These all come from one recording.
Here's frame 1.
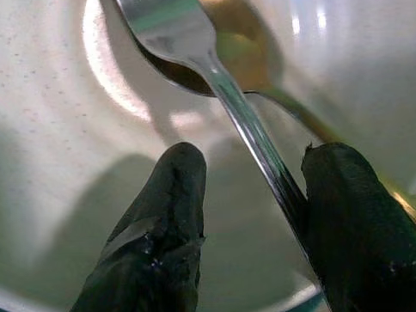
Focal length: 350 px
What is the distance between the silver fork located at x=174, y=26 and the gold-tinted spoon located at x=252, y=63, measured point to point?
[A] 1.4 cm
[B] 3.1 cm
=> [B]
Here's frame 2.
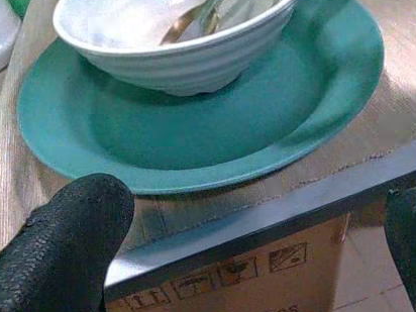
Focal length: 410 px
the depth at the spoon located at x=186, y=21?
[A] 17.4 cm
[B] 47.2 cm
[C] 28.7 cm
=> [C]
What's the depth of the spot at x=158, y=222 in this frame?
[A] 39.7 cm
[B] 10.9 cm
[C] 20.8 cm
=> [C]
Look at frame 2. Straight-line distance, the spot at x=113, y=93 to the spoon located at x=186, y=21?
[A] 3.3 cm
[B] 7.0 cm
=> [B]
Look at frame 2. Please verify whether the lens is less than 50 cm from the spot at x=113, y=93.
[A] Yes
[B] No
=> [A]
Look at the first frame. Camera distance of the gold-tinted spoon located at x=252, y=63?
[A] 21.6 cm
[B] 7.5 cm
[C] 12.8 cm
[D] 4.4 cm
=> [C]
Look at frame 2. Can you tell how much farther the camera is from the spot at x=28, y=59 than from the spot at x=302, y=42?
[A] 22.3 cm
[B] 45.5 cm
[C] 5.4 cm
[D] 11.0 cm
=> [C]
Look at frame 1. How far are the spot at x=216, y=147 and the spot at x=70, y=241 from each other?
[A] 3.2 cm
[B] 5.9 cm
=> [B]
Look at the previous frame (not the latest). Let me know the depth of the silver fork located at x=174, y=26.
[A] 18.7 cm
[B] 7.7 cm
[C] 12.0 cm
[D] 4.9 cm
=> [C]
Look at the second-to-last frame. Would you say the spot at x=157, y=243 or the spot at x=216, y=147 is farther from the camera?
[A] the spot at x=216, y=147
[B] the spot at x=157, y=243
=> [A]
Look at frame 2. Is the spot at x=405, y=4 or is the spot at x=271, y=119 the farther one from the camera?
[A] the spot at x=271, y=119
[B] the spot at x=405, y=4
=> [B]
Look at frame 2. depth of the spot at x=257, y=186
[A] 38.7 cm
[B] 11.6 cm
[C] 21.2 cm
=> [C]
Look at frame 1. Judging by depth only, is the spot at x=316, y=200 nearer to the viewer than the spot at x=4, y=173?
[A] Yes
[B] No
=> [A]
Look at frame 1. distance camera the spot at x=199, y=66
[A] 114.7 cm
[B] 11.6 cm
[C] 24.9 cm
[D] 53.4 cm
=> [B]
